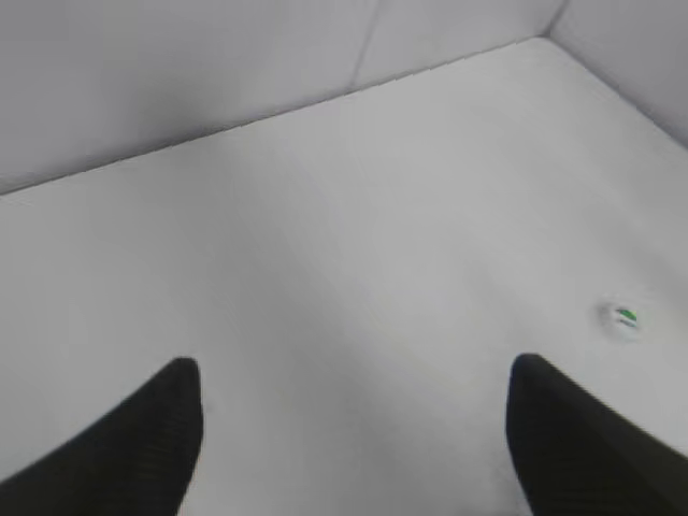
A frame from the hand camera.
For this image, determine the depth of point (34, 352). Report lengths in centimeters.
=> 29.4 centimetres
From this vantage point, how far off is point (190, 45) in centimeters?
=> 35.8 centimetres
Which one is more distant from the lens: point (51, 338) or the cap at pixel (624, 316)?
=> The cap at pixel (624, 316)
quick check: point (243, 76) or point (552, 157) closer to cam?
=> Point (243, 76)
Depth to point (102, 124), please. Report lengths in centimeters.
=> 36.1 centimetres
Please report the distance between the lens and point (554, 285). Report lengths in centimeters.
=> 44.7 centimetres
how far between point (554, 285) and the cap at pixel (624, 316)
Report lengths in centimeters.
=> 6.4 centimetres
